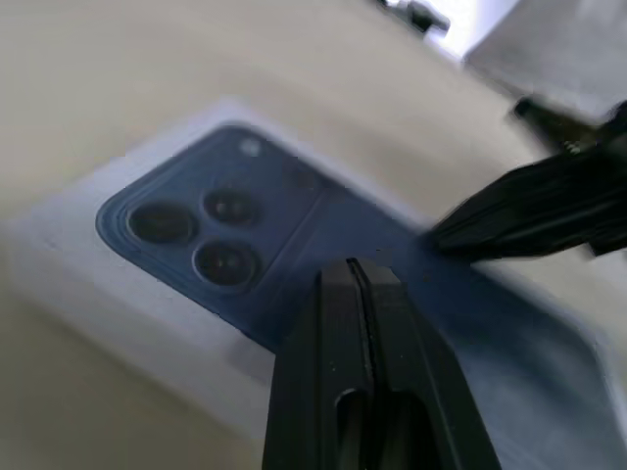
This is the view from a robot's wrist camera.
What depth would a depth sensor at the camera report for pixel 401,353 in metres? 0.063 meters
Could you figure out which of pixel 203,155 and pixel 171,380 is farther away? pixel 203,155
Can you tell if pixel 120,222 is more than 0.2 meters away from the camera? no
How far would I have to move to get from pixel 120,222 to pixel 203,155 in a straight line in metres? 0.039 meters
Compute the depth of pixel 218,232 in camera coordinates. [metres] 0.105 meters
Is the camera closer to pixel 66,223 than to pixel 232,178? yes
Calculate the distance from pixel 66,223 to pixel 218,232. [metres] 0.036 meters
